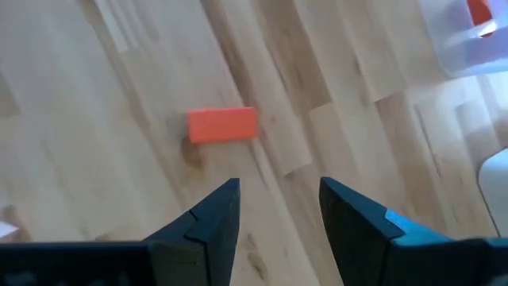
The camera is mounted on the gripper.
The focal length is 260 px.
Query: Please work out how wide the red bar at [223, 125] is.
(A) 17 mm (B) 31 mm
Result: (B)
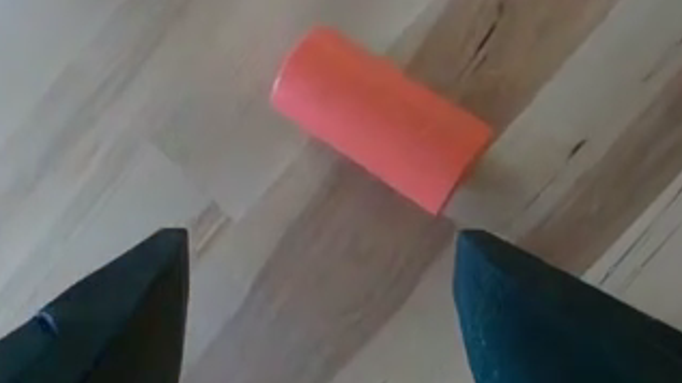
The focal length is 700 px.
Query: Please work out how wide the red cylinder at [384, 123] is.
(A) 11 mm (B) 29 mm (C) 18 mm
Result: (B)
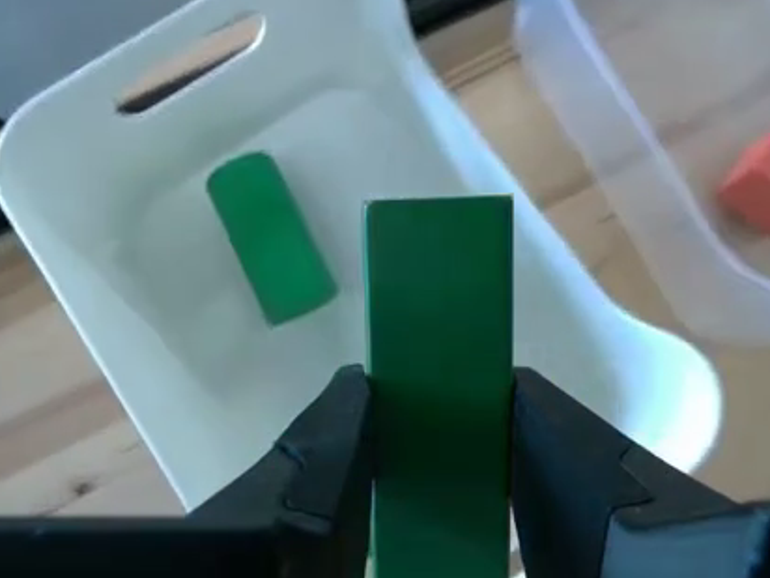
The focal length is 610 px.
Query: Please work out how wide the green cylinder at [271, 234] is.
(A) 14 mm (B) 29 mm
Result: (B)
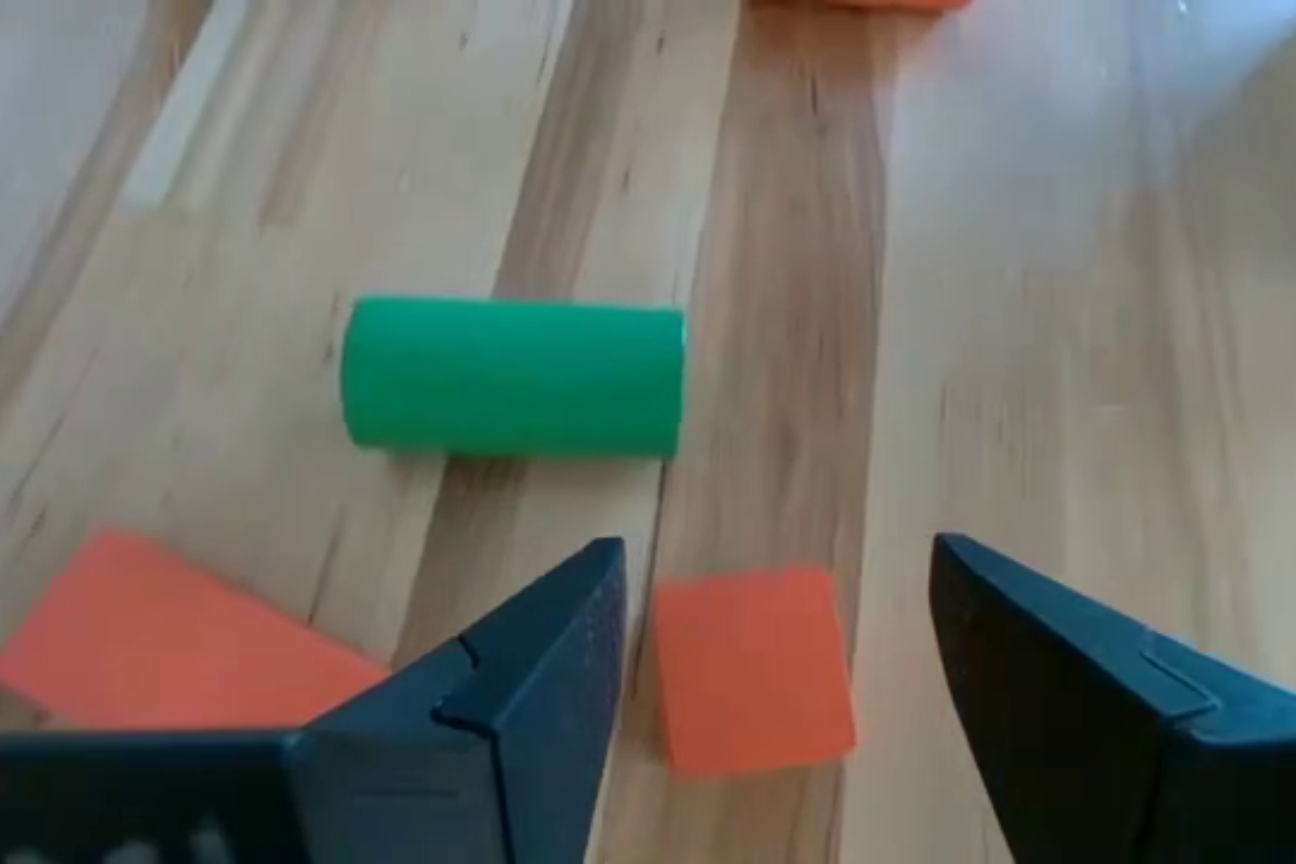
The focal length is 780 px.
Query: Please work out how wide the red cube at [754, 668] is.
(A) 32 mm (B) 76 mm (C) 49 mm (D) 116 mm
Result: (A)
